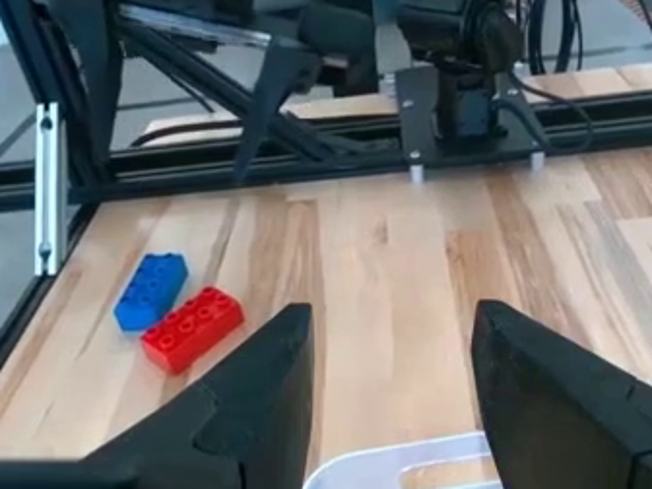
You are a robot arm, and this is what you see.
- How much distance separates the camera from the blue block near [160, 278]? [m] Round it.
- Its depth is about 0.47 m.
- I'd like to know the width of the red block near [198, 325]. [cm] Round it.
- About 3 cm across.
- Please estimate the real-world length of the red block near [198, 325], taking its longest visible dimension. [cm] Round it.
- It's about 7 cm long.
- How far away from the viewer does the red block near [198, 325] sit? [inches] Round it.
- 17 in from the camera.
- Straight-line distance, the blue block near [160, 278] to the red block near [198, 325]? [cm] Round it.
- The distance is about 7 cm.
